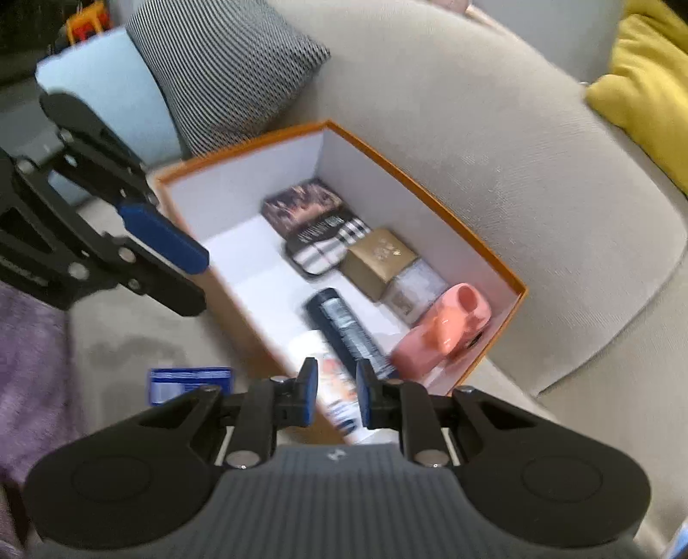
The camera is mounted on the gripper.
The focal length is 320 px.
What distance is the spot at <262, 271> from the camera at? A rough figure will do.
363 mm

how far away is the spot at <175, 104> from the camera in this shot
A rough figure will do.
377 mm

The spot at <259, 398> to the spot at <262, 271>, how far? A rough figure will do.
294 mm

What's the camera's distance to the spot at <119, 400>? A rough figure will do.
271 mm

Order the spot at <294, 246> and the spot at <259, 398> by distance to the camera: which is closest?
the spot at <259, 398>

